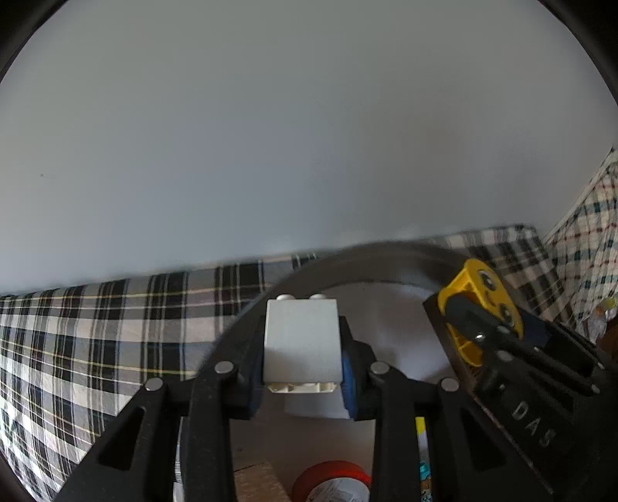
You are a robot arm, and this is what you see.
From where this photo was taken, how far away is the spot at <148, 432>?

0.043 m

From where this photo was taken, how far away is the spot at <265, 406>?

0.137 m

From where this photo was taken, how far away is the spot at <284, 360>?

0.094 m

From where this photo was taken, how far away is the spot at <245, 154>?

0.159 m

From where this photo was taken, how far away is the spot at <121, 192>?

0.156 m

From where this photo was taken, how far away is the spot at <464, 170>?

0.193 m

